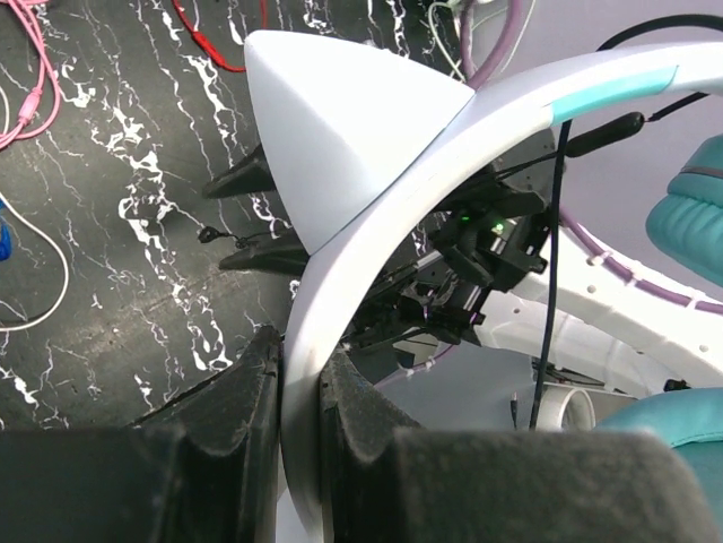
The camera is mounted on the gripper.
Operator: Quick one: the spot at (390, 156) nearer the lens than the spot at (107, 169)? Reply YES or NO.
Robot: YES
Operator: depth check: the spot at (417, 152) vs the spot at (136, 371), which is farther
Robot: The spot at (136, 371) lies farther out.
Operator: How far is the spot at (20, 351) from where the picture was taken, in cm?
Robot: About 42.0 cm from the camera.
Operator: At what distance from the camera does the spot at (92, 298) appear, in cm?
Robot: It's 45.5 cm away.
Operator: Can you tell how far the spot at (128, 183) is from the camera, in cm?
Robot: 46.8 cm.
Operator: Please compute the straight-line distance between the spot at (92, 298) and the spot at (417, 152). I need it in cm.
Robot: I'd say 45.3 cm.
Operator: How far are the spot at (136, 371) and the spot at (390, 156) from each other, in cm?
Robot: Looks like 47.3 cm.
